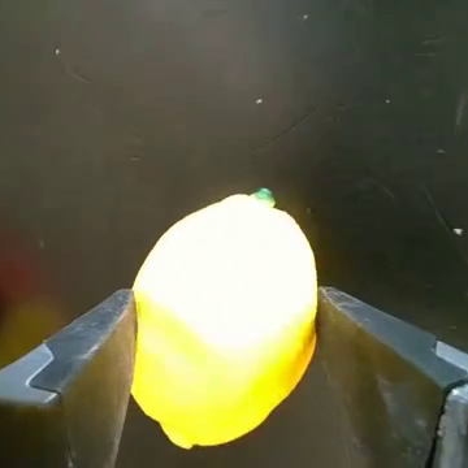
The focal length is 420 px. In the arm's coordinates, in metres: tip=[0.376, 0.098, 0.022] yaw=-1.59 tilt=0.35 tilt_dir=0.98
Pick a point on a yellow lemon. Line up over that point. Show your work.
Yellow lemon: at (225, 306)
Where the gripper would land: (235, 306)
Error right in the image ~ 0.000 m
Error up in the image ~ 0.004 m
Image right, in the arm's axes = (cos(yaw), sin(yaw)) = (cos(-1.59), sin(-1.59)) = (-0.019, -1.000)
Image up, in the arm's axes = (-sin(yaw), cos(yaw)) = (1.000, -0.019)
Move = error right * image right + error up * image up = 0.000 * (-0.019, -1.000) + 0.004 * (1.000, -0.019) = (0.004, 0.000) m
Goal = tip + move = (0.376, 0.098) + (0.004, 0.000) = (0.380, 0.098) m
Distance to move = sqrt(0.004**2 + 0.000**2) = 0.004 m
Lined up before the move (within 0.02 m)? 0.004 < 0.02, so yes
